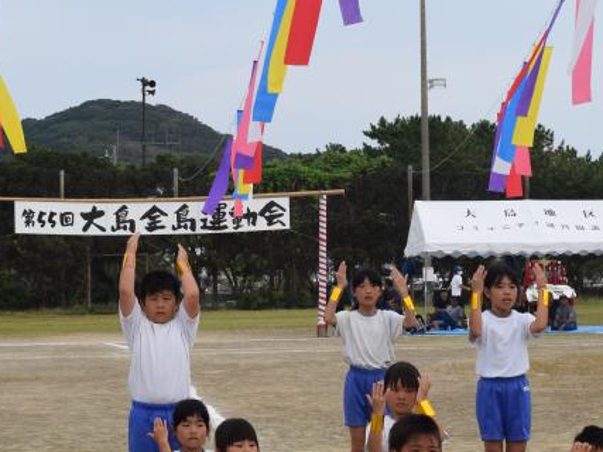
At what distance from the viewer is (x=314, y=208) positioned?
6155 centimetres

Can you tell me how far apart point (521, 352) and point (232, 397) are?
347 inches

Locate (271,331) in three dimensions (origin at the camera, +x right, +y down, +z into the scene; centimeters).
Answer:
(-75, 268, 3370)

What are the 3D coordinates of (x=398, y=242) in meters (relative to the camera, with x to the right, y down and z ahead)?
(4.64, 0.78, 63.18)

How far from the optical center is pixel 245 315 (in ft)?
162

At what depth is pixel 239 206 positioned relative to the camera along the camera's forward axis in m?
32.9

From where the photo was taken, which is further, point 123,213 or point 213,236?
point 213,236

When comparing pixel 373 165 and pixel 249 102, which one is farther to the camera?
pixel 373 165

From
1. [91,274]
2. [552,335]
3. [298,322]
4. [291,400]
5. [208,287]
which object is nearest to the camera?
[291,400]

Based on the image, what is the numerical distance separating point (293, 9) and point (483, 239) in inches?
833

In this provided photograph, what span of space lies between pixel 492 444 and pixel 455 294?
28272 mm

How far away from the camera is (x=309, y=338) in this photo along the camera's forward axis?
29453 millimetres

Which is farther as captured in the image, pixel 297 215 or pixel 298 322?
pixel 297 215

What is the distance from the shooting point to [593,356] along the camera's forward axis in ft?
73.7

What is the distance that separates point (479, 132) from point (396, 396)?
243 ft

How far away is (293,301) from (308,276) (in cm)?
220

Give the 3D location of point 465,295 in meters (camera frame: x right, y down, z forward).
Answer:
(4.61, 1.97, 37.26)

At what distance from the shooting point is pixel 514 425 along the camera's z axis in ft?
25.5

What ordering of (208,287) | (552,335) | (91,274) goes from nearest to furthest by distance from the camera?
(552,335), (91,274), (208,287)

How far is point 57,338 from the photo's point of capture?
3170 cm

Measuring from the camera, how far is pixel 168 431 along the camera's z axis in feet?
23.7

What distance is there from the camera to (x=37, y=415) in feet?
47.9

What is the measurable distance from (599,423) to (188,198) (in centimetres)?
2020
